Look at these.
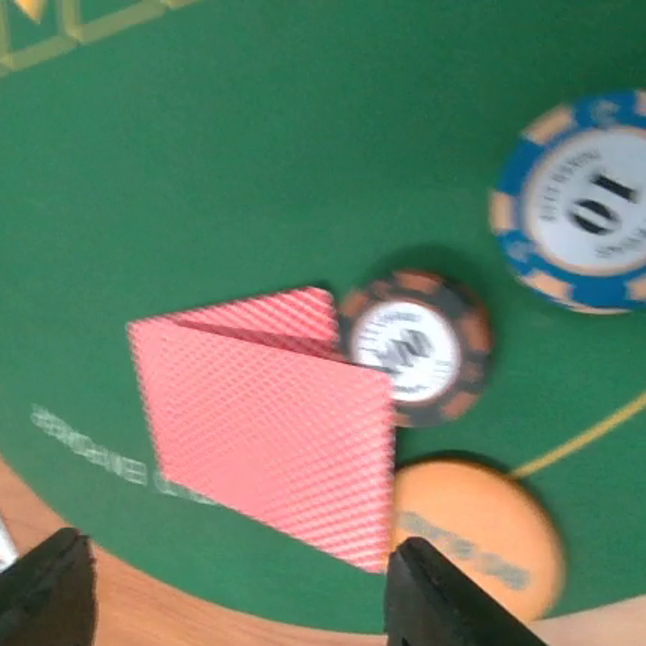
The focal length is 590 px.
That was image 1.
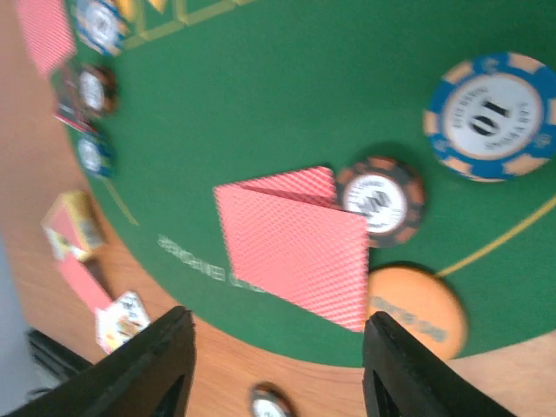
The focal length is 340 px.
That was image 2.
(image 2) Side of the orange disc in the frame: right.
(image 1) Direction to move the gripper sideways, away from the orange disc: left.
